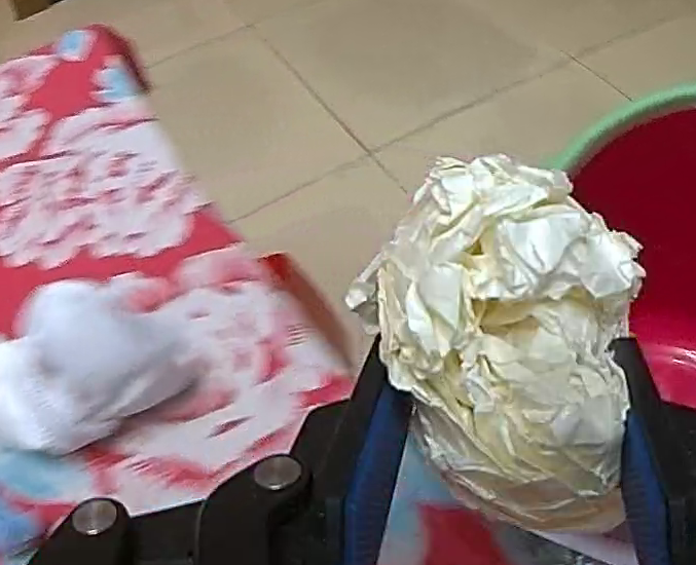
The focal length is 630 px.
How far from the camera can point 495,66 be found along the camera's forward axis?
1.178m

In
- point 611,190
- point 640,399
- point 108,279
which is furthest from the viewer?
point 611,190

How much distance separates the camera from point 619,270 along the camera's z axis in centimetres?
10.0

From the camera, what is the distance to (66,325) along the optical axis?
0.169m

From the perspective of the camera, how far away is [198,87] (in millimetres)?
1191

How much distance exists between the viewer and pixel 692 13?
1277 millimetres

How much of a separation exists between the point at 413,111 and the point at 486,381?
42.16 inches

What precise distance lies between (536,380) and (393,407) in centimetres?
2.6

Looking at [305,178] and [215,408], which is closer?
[215,408]

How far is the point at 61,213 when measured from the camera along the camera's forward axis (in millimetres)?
267

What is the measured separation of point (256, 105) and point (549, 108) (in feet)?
1.808

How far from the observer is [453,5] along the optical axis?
131.4cm

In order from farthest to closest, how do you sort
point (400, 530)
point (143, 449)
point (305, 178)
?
point (305, 178), point (143, 449), point (400, 530)

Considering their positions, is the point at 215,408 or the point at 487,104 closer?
the point at 215,408

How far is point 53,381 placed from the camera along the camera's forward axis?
0.579 ft

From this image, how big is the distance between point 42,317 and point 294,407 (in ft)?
0.280

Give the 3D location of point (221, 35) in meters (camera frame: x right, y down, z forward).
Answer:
(-0.297, -0.519, 1.293)

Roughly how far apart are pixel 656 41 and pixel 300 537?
1.437 meters

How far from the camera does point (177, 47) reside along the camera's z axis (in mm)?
1276

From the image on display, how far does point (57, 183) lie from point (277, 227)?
70.5cm

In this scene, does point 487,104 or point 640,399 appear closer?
point 640,399

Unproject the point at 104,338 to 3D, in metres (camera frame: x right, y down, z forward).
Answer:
(-0.071, 0.018, 0.173)

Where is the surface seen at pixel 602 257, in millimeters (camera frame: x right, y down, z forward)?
(42, -4, 99)
